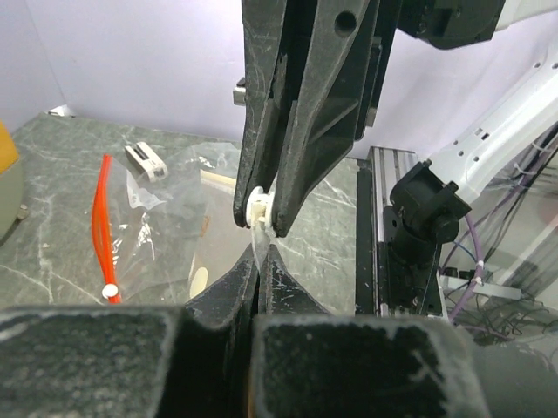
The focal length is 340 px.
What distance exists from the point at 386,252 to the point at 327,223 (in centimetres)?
10.4

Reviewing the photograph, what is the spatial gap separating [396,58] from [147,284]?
55.3 centimetres

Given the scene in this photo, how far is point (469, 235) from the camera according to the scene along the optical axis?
583mm

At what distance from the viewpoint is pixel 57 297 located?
1.418ft

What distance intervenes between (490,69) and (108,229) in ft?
2.175

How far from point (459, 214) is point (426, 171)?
0.066m

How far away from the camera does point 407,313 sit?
0.450m

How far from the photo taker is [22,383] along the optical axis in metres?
0.029

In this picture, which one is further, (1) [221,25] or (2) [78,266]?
(1) [221,25]

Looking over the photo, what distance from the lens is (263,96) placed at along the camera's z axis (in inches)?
5.03

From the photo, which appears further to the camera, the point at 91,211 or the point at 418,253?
the point at 91,211

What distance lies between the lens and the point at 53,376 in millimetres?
29

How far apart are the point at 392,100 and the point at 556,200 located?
15.99 inches

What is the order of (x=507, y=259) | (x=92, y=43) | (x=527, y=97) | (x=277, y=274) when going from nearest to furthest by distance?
(x=277, y=274)
(x=527, y=97)
(x=92, y=43)
(x=507, y=259)

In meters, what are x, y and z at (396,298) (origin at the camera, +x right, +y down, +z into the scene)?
(0.159, 0.117, 0.457)

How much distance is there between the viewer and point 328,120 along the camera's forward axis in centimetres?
15.1

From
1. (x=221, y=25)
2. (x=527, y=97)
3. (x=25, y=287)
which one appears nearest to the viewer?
(x=527, y=97)

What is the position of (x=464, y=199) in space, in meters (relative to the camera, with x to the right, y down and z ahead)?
(0.221, -0.014, 0.402)

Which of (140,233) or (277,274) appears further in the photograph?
(140,233)

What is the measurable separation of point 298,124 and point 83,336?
10.6 centimetres

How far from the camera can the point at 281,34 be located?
12.7 centimetres

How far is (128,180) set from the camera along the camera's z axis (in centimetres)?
48.8

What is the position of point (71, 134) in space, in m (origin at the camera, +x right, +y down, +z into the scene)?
(-0.427, -0.159, 0.698)
